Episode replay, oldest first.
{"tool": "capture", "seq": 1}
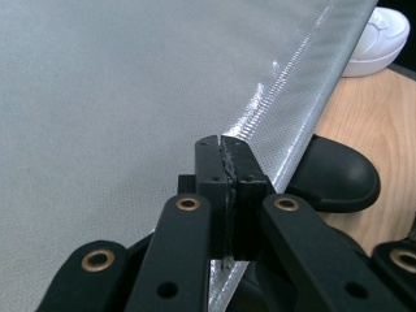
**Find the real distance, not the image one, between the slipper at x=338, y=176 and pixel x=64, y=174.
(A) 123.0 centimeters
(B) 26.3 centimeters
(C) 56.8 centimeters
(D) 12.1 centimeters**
B

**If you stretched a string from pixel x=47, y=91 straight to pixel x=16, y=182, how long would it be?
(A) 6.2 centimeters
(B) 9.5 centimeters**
A

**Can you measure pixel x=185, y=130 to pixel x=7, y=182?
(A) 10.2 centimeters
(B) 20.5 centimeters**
A

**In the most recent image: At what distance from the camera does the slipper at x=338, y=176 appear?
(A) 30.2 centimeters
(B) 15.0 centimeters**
A

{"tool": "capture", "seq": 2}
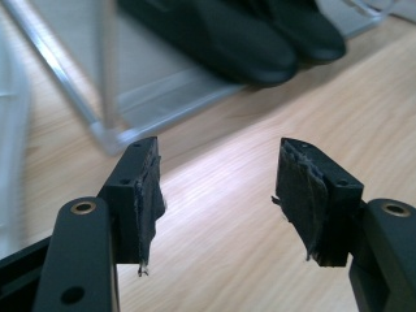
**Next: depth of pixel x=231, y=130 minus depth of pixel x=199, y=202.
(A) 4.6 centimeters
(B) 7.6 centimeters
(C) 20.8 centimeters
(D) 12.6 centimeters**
A

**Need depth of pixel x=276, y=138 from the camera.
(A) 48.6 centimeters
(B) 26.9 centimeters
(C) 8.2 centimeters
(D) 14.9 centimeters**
B

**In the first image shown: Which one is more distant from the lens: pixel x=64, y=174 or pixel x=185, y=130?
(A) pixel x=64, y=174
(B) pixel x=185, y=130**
B

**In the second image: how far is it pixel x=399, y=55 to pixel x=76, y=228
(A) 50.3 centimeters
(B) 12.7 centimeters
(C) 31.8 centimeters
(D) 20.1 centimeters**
A

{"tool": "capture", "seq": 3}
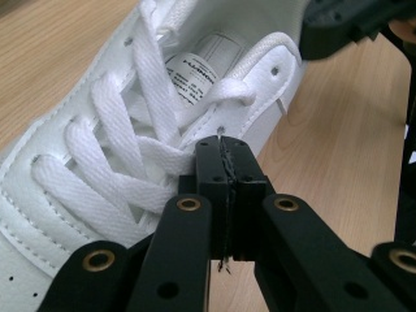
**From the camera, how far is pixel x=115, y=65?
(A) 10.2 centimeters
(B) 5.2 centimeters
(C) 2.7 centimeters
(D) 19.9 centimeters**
A

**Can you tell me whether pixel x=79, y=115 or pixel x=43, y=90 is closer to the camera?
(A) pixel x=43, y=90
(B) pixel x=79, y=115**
B

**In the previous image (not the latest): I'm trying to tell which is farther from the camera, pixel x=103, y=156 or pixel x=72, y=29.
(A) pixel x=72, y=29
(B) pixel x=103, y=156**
A

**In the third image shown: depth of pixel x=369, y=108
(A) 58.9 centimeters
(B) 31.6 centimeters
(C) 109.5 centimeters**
B

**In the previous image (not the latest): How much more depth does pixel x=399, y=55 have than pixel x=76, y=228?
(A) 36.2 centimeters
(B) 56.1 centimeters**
A

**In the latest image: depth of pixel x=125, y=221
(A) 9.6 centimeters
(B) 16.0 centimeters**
A

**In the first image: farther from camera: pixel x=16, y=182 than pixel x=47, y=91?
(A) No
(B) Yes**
A

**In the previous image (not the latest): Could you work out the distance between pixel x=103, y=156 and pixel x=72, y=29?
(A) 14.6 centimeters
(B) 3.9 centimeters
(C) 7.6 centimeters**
A

